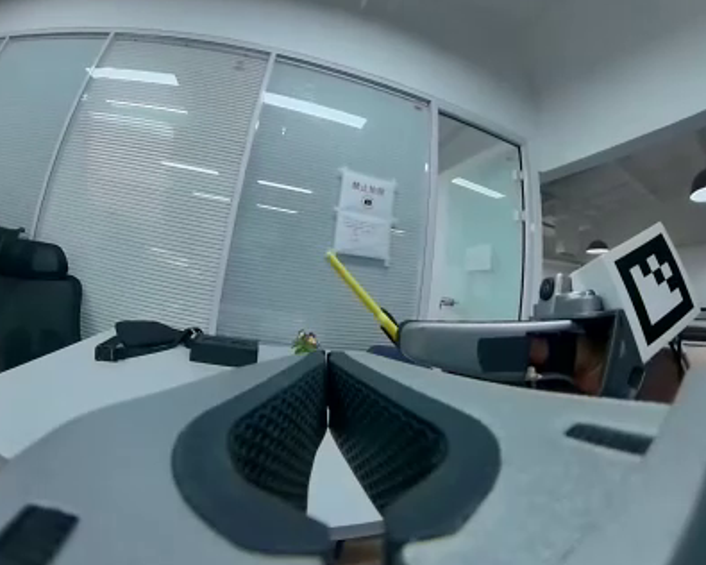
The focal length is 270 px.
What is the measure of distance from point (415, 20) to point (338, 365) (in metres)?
2.387

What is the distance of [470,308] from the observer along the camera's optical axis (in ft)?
5.503

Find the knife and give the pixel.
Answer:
(361, 295)

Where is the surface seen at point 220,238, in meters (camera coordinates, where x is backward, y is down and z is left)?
(-1.148, -0.189, 0.613)

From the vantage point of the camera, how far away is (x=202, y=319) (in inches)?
45.09

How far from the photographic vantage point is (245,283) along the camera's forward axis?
1205 millimetres

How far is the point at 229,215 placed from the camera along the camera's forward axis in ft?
3.766

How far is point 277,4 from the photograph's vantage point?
3.591 feet

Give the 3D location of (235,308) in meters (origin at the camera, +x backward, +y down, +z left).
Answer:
(-1.197, 0.135, 0.543)

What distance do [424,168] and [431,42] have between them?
1.074 meters

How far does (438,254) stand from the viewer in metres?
1.561

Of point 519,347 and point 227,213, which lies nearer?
point 519,347

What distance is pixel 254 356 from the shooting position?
92.3cm

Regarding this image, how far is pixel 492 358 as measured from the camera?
151 mm

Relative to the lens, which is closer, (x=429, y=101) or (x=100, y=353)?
(x=100, y=353)

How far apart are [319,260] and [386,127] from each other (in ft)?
2.847

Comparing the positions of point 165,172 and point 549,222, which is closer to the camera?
point 165,172

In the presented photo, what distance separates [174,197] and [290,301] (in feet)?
2.466
